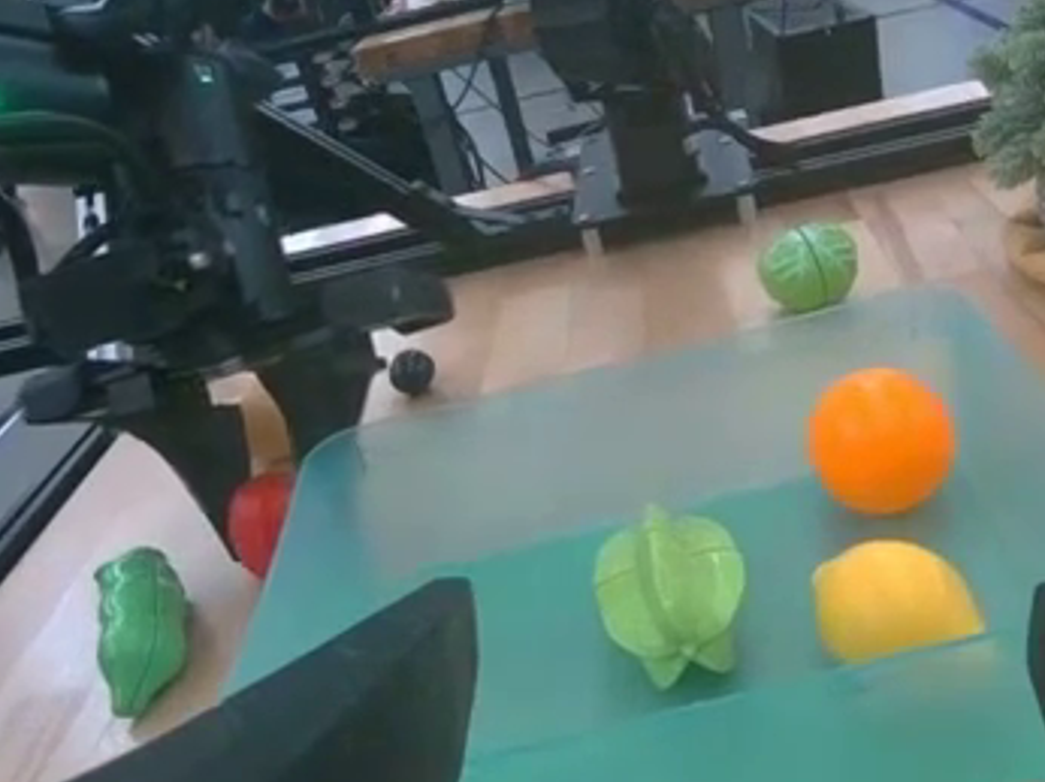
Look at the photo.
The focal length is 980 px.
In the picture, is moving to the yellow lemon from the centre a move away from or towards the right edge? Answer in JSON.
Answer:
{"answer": "towards"}
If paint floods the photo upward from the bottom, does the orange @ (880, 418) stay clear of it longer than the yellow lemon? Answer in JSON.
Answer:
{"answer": "yes"}
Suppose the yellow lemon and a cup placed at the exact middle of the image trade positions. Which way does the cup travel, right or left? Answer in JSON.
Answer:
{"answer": "right"}
